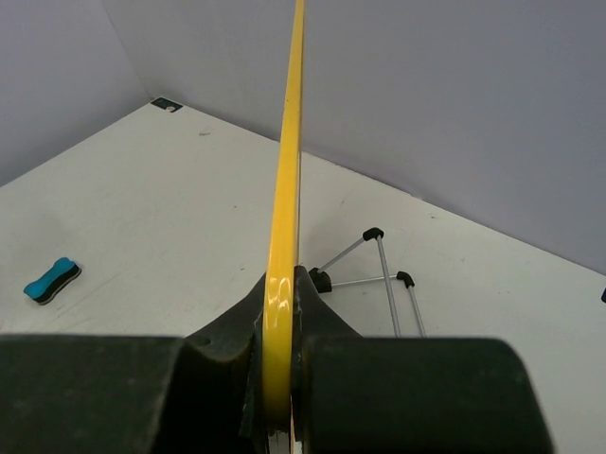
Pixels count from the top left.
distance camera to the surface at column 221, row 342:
7cm
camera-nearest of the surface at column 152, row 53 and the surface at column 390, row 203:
The surface at column 390, row 203
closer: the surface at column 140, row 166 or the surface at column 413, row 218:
The surface at column 413, row 218
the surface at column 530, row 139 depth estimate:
39cm
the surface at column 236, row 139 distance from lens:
75cm
